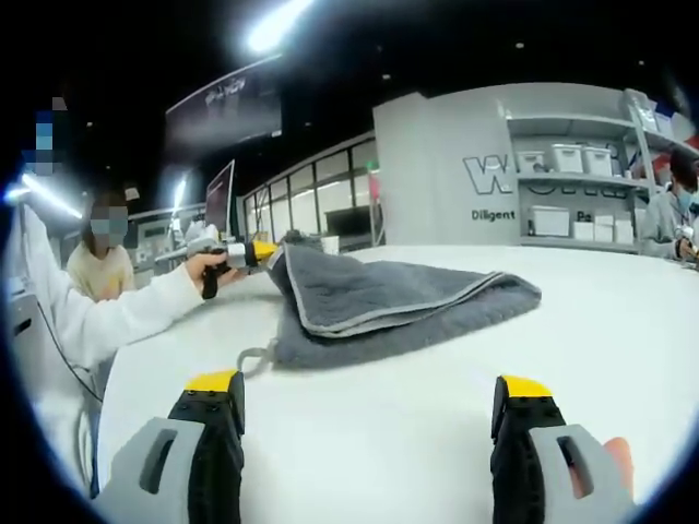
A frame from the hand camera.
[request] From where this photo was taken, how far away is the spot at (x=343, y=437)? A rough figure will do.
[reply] Around 11 centimeters.
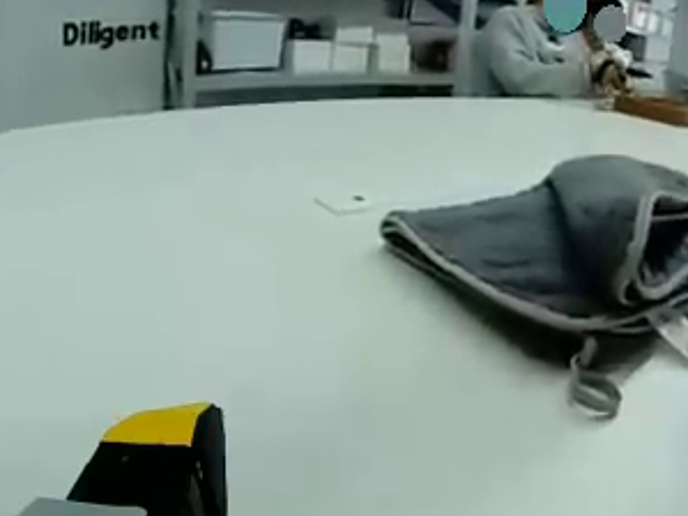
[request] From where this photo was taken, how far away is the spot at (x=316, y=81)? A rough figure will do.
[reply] Around 236 centimeters.
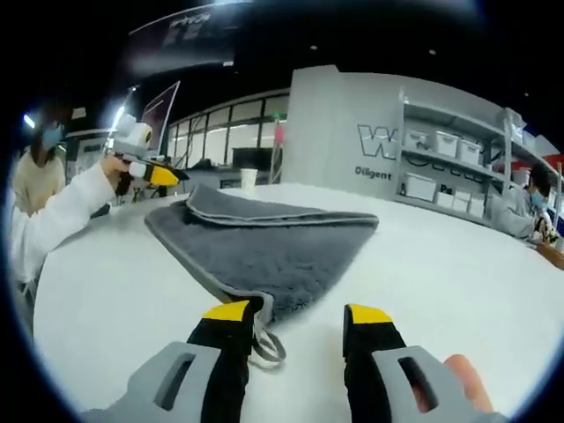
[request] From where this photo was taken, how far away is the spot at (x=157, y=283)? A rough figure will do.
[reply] Around 14 centimeters.
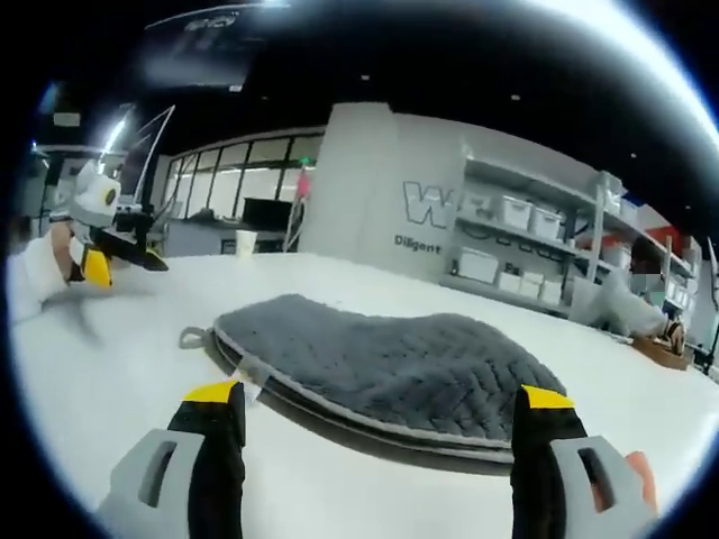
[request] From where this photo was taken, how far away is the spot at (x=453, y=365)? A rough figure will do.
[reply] Around 17 centimeters.
